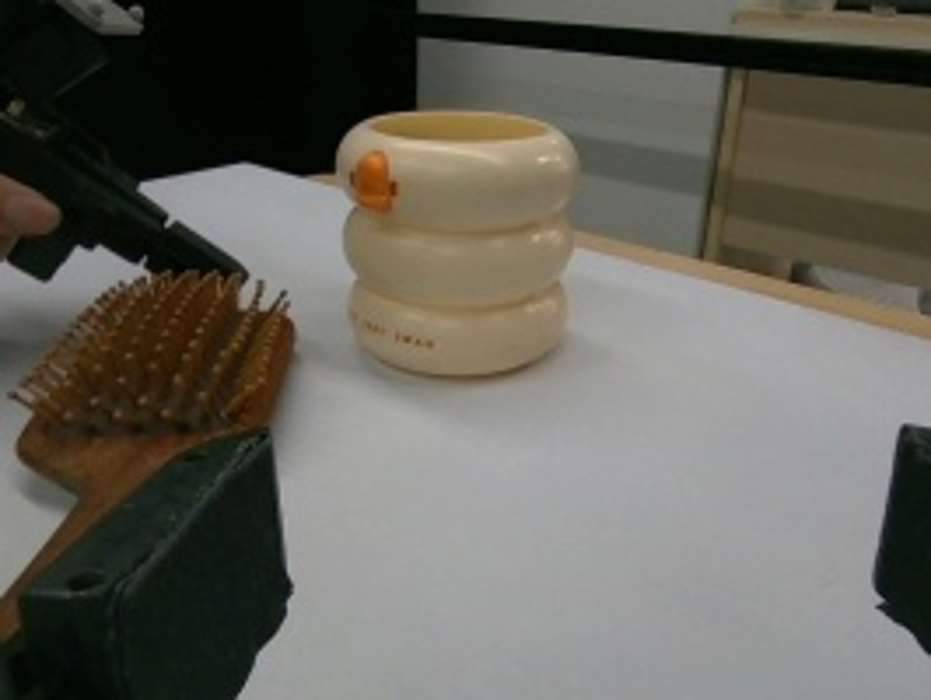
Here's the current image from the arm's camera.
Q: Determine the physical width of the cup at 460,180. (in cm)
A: 9.7 cm
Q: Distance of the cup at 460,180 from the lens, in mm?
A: 290 mm
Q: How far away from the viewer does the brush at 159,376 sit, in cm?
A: 26.0 cm
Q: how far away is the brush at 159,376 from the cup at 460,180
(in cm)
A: 13.0 cm
